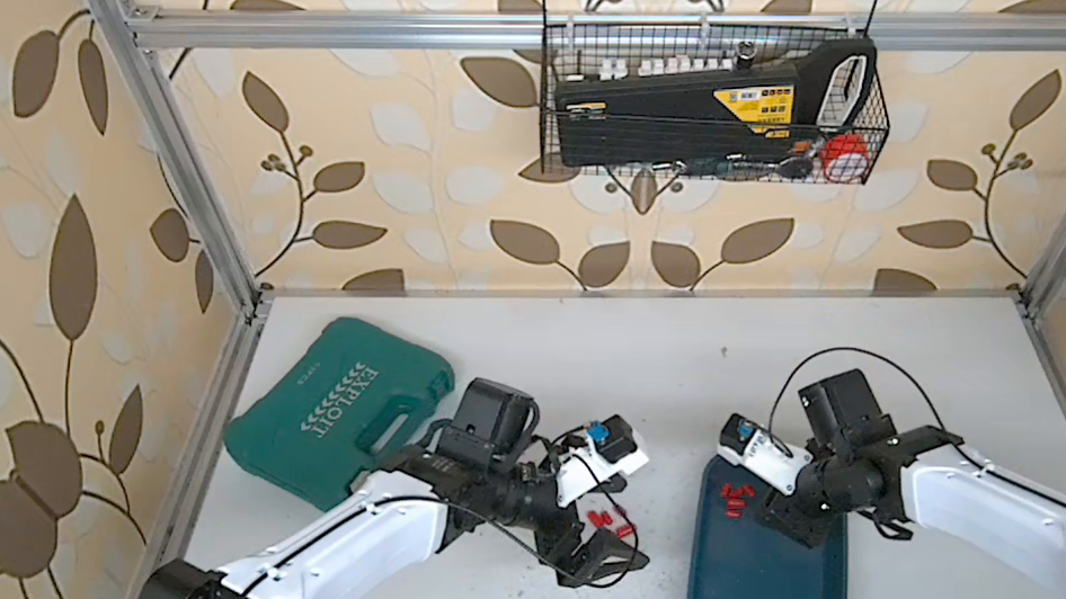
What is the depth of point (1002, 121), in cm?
104.5
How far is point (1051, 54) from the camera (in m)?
0.975
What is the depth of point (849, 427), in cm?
74.9
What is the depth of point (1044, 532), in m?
0.537
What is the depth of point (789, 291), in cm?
126.7
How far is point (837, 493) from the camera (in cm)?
78.1
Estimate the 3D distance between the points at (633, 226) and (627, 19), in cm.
31.0
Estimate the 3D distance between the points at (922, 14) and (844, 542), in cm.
59.3
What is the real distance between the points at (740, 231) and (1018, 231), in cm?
39.2
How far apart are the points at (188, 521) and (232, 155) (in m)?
0.474
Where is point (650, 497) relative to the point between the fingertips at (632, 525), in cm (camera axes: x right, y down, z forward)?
3.2, 0.0, 19.1
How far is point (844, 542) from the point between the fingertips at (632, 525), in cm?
25.1
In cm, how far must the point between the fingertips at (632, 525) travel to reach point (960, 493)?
32.4
